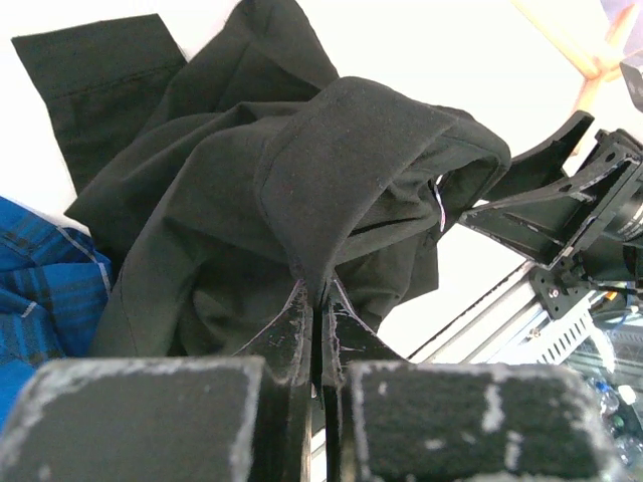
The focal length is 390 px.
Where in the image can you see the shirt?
(251, 201)

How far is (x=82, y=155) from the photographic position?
1.046 feet

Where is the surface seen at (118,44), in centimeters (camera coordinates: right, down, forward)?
(-17.8, -17.0, 33.3)

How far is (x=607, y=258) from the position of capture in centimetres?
45.2

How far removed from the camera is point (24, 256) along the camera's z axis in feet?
0.944

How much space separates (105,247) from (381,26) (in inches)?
14.20

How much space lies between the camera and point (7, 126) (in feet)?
0.999

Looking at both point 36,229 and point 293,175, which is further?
point 36,229

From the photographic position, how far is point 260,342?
88 millimetres

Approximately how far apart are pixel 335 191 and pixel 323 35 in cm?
34.7

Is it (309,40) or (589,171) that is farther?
(309,40)

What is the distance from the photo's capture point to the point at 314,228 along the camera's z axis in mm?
122

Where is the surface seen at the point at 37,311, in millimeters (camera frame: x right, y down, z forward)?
(-205, 50, 277)

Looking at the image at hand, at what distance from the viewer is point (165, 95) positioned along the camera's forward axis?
1.077ft

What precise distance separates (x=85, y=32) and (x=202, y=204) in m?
0.223

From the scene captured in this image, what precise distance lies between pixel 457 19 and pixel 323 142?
0.446m

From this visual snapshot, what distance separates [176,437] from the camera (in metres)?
0.031

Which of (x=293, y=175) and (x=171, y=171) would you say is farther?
(x=171, y=171)
